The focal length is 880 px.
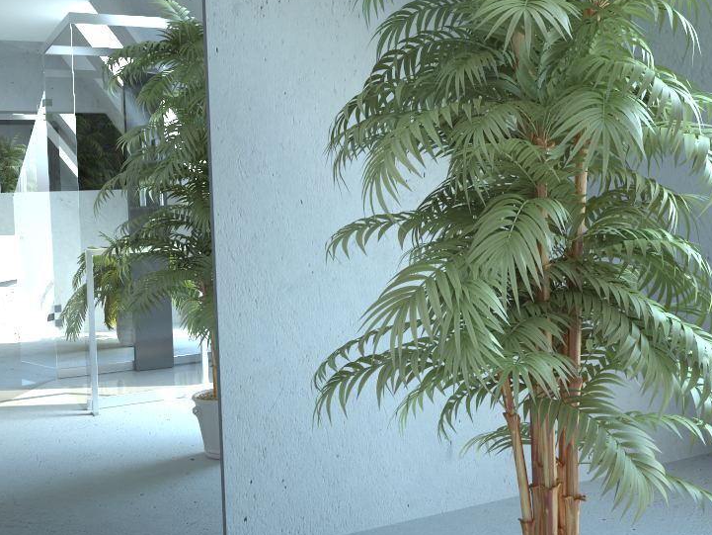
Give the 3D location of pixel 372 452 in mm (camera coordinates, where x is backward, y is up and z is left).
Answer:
(-2905, -603, -54)

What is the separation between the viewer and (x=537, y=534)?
1941 millimetres

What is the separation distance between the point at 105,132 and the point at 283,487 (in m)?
1.21

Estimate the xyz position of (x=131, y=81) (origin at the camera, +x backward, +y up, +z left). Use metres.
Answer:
(-2.49, 0.54, 0.65)

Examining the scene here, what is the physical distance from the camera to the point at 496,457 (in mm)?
3139

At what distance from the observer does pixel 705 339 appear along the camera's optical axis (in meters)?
1.62

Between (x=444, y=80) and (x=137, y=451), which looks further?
(x=137, y=451)

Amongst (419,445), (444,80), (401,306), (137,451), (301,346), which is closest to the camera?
(401,306)

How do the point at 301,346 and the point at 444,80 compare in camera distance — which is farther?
the point at 301,346

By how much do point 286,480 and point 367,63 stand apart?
135 centimetres

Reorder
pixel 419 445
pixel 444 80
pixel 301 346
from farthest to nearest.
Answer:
pixel 419 445 → pixel 301 346 → pixel 444 80

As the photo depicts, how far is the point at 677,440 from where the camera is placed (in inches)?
140

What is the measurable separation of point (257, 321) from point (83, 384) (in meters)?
0.54

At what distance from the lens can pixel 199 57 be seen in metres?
2.57

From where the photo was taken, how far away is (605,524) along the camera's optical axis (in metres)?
2.90

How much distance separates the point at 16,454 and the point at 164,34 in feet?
4.12

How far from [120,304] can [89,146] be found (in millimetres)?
457

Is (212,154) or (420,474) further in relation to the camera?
(420,474)

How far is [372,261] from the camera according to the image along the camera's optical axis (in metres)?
2.87

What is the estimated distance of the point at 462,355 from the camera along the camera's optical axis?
4.91 ft

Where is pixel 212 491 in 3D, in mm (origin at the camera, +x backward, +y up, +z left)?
(-2673, -677, 434)

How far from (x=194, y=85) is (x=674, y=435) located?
7.64 ft

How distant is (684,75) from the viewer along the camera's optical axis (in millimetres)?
2516
